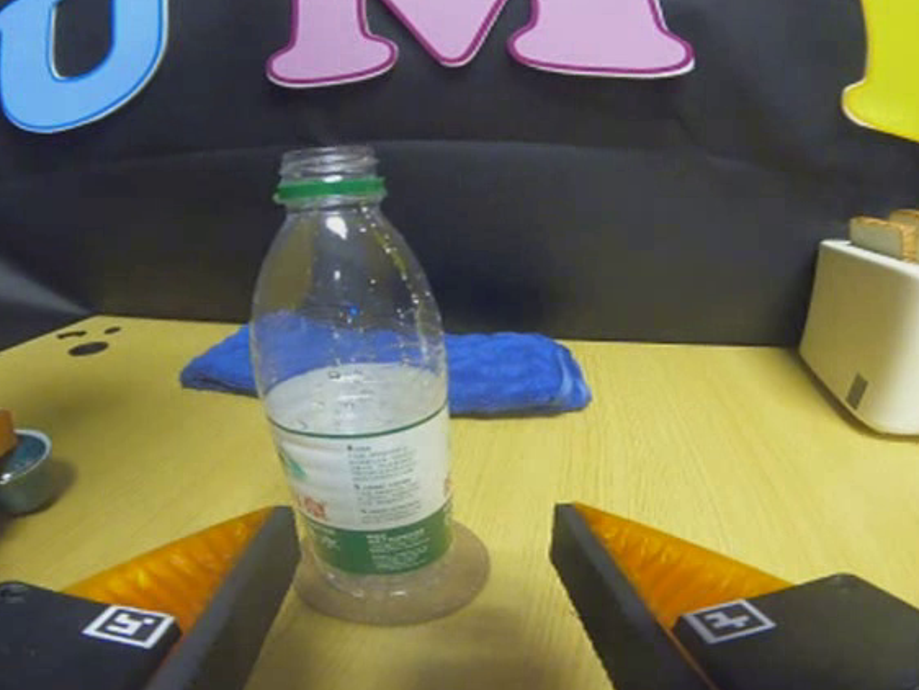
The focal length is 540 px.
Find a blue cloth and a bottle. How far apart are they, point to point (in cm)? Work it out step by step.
Blue cloth: at (517, 375), depth ≈ 43.0 cm
Bottle: at (349, 345), depth ≈ 15.9 cm
Offset in the image plane ≈ 10.8 cm
Depth offset = 43.0 - 15.9 = 27.1 cm
Total distance = sqrt(offset in the image plane^2 + depth offset^2) = sqrt(10.8^2 + 27.1^2) = 29.2 cm
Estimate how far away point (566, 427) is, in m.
0.391
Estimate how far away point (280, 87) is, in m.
0.480
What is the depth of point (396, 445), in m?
0.174
